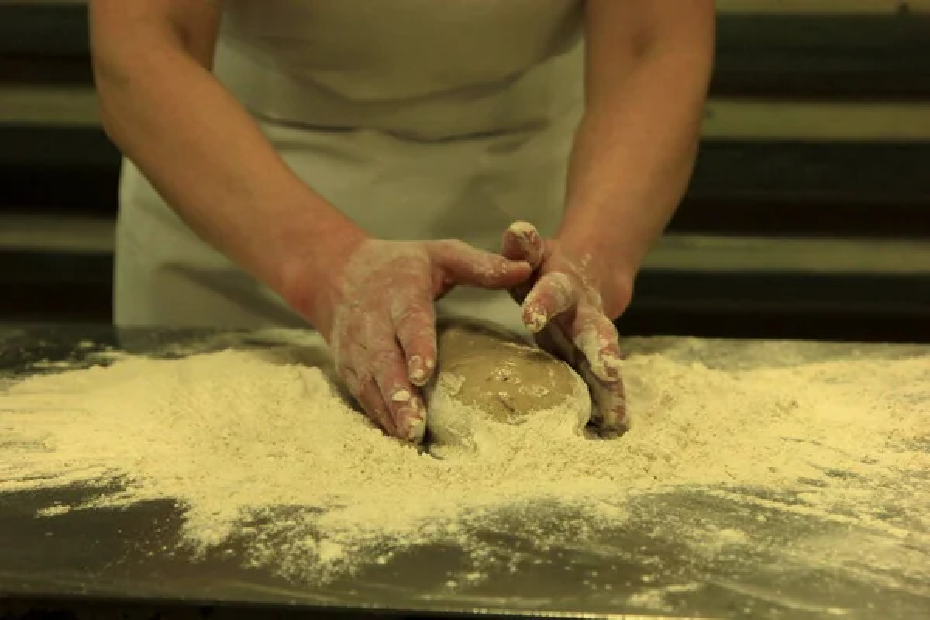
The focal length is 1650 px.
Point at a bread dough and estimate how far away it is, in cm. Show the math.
Pixel: (498, 385)
Opposite edges: (436, 382), (586, 389)
Apparent size = √((586 − 436)² + (389 − 382)²) = 150 px
Physical size ≈ 11.5 cm
Distance from the camera = focal length × physical size ÷ apparent size = 1650 × 11.5 ÷ 150 = 126.5 cm
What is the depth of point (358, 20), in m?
1.513
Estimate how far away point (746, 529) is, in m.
1.103
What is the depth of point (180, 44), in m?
1.463
